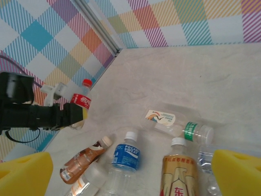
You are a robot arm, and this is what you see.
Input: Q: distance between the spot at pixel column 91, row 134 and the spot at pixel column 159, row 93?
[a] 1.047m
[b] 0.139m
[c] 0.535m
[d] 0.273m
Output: d
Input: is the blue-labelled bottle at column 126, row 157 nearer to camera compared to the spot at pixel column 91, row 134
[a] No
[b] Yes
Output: b
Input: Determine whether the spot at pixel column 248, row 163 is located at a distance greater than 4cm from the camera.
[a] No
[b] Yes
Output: b
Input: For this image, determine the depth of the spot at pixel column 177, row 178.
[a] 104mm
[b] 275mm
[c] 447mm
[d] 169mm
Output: b
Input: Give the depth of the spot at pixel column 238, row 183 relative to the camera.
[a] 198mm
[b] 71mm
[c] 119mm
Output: b
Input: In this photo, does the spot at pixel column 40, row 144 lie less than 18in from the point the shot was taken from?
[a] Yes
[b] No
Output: b
